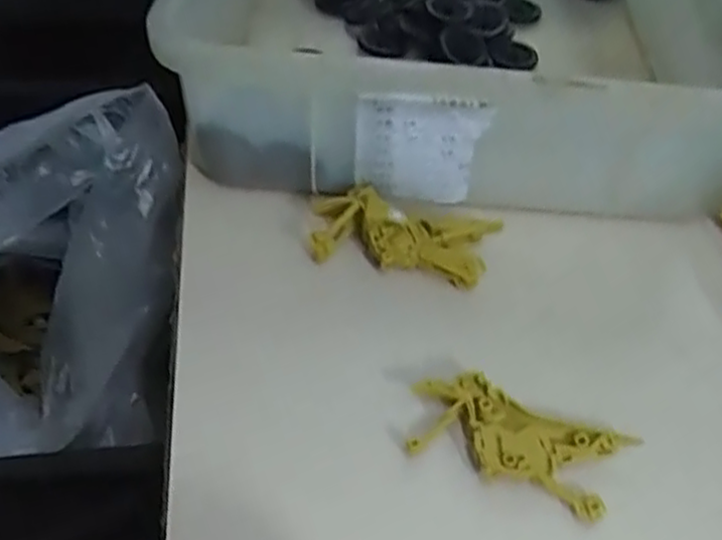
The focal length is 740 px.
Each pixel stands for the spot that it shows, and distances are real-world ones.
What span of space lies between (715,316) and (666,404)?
0.08 metres

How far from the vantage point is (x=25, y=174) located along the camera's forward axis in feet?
1.92

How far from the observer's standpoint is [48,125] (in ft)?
1.69

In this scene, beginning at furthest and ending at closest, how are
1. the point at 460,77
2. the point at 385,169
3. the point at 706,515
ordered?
the point at 385,169 → the point at 460,77 → the point at 706,515

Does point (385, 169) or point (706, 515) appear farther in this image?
point (385, 169)

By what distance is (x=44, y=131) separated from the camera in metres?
0.52

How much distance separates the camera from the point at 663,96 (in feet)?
1.26

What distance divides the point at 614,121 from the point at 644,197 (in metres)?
0.07

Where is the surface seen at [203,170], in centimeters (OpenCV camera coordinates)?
(-9.8, -6.2, 47.9)

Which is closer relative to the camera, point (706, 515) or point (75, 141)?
point (706, 515)

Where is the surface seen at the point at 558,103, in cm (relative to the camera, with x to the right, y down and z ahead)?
(10.4, -8.8, 39.4)

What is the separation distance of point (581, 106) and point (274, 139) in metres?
0.17

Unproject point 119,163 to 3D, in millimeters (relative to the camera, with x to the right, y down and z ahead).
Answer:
(-154, -67, 488)

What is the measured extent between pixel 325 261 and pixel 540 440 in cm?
16.2

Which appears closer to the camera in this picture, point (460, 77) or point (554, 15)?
point (460, 77)

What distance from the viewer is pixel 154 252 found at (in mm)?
511

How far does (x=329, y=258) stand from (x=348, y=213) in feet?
0.09

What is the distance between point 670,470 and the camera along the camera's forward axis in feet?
1.10

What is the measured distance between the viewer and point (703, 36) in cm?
52.4

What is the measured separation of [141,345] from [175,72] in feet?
0.71

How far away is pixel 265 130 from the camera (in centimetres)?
42.5

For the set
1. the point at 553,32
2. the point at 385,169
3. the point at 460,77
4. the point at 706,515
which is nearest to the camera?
the point at 706,515

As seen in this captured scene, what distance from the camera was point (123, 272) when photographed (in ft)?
1.69
